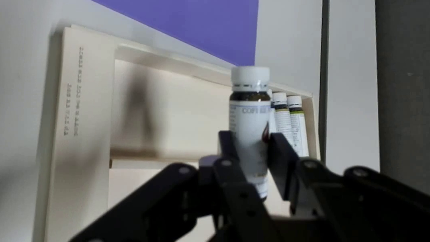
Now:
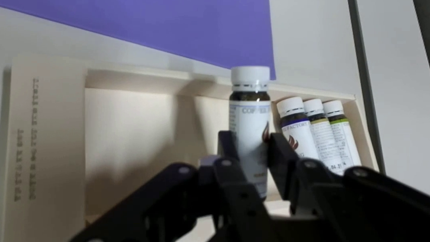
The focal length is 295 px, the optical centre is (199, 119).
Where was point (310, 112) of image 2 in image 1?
[276, 102]
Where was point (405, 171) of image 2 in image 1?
[340, 158]
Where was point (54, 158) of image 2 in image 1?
[92, 109]
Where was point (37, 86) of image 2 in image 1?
[82, 53]
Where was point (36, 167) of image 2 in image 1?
[79, 114]
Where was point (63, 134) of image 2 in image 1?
[98, 92]
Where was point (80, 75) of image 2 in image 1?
[113, 49]
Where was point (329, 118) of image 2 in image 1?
[290, 109]
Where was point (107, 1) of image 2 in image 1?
out of view
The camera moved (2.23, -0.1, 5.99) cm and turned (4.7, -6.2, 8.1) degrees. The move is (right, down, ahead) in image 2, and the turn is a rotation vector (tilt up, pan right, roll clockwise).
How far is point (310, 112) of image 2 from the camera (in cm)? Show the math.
Match in image 1: (276, 102)
Lens distortion: small
Corrected for the turn = (276, 102) rotated by (-4.7, 6.2, -8.1) degrees = (309, 113)
Shift in x = 309 − 310 = -1 px, too small to triangulate
Depth by eye ≈ 27.3 cm
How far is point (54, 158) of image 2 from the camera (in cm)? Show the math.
Match in image 1: (92, 109)
Lens distortion: small
Corrected for the turn = (92, 109) rotated by (-4.7, 6.2, -8.1) degrees = (128, 146)
Shift in x = 128 − 54 = 74 px
Pixels from centre = 128 − 199 = -71 px
Depth = (focal length × move right − pixels from centre × move ahead) ÷ shift = (295 × 2.23 − (-71) × 5.99) ÷ 74 = (657.85 − (-425.29)) ÷ 74 = 1083.14 ÷ 74 = 14.6 cm
